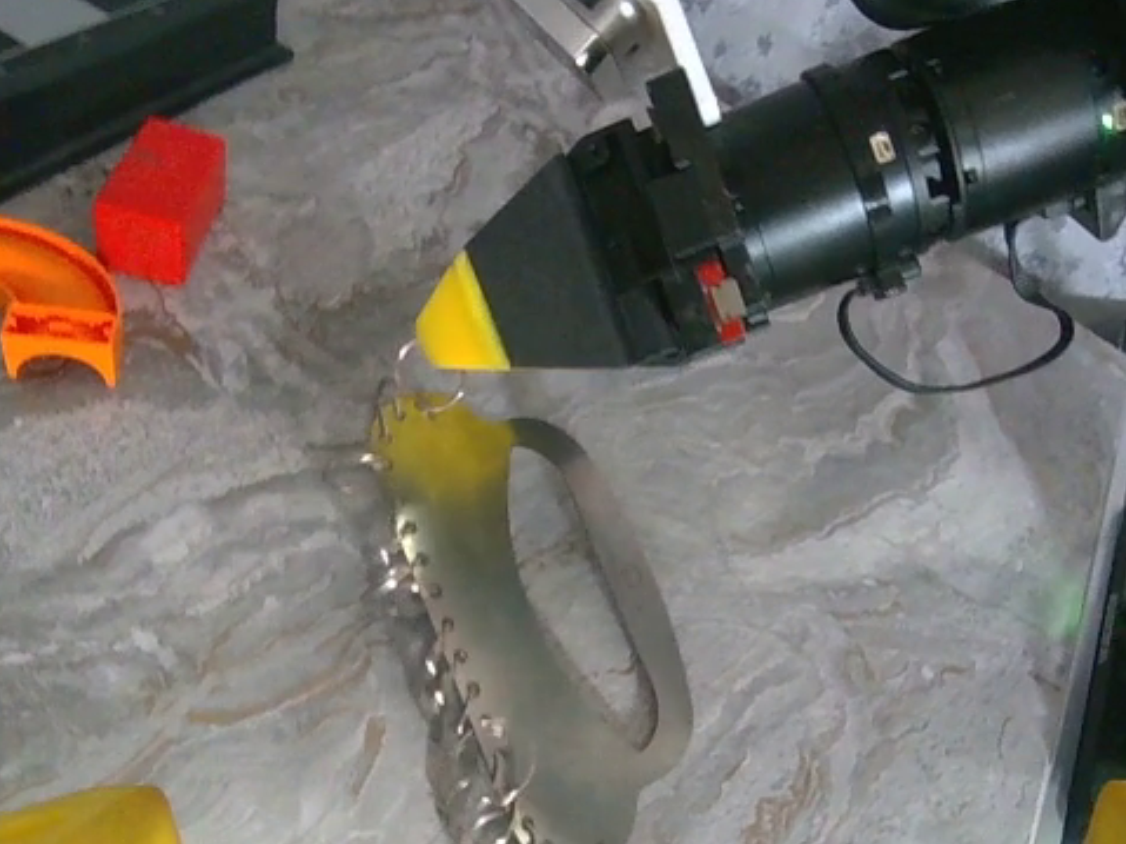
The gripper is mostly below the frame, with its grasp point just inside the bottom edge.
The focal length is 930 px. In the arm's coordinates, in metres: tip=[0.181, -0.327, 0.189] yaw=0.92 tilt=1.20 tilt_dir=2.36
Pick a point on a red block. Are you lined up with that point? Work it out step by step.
Red block: pixel (161, 193)
Where the gripper would land if it went straight down: below the picture
Gap right in the picture ≈ -0.135 m
Gap up in the picture ≈ 0.266 m
Picture right, in the arm's axes = (cos(yaw), sin(yaw)) = (cos(0.92), sin(0.92)) = (0.606, 0.796)
Picture up, in the arm's axes = (-sin(yaw), cos(yaw)) = (-0.796, 0.606)
Move = gap right * picture right + gap up * picture up = -0.135 * (0.606, 0.796) + 0.266 * (-0.796, 0.606) = (-0.294, 0.054) m
New position = tip + move = (0.181, -0.327) + (-0.294, 0.054) = (-0.113, -0.273) m
Distance to move = sqrt((-0.294)^2 + 0.054^2) = 0.299 m
Lined up (within 0.02 m)? 0.299 >= 0.02, so no
